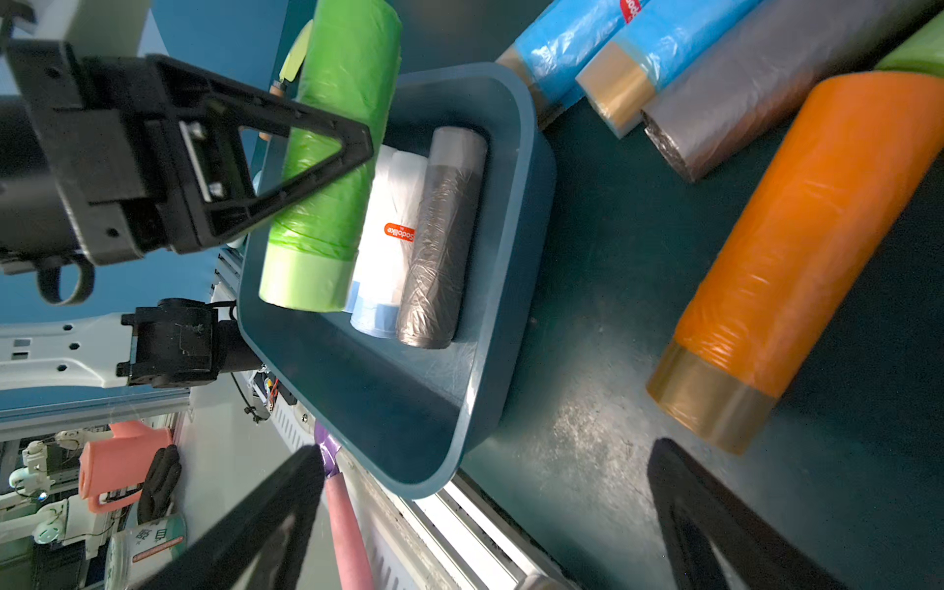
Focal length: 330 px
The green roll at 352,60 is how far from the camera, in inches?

6.2in.

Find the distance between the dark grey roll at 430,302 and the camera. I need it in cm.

24.1cm.

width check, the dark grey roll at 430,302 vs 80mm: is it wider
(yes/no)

No.

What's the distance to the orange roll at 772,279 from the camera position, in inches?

5.2in.

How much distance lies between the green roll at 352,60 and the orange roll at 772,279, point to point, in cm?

20.4cm.

